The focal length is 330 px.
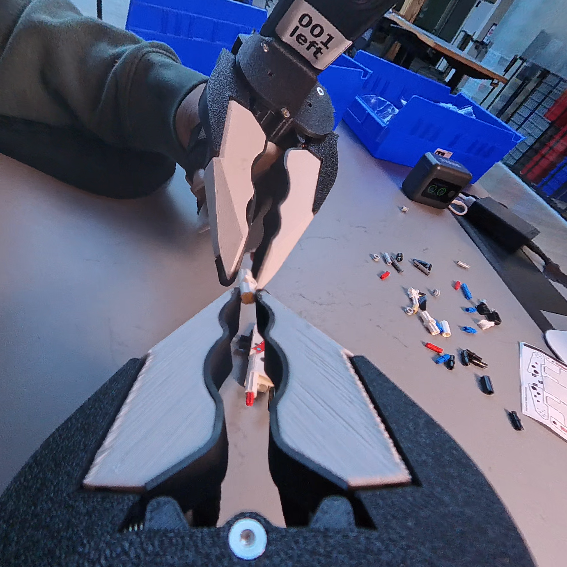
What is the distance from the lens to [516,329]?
1.311ft

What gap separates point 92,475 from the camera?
5.6cm

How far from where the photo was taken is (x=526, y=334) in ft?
1.310

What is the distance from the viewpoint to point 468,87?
5723 mm

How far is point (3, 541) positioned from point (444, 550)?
2.86 inches

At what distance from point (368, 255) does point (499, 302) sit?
0.180 meters

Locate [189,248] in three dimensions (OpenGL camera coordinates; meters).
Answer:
(-0.082, 0.026, -0.280)

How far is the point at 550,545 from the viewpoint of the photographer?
0.691 feet

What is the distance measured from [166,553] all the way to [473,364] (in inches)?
13.26

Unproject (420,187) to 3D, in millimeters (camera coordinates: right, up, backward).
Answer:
(199, 134, -544)

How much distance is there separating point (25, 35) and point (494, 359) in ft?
1.596

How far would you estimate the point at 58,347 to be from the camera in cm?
17.4

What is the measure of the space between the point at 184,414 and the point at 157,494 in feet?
0.062

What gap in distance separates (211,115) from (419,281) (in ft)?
0.963

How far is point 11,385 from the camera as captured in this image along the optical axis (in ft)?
0.495

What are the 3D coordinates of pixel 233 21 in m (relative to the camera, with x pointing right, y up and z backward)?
(-0.085, 0.399, -0.572)

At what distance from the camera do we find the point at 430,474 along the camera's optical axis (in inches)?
2.52

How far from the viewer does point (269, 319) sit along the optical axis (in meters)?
0.115
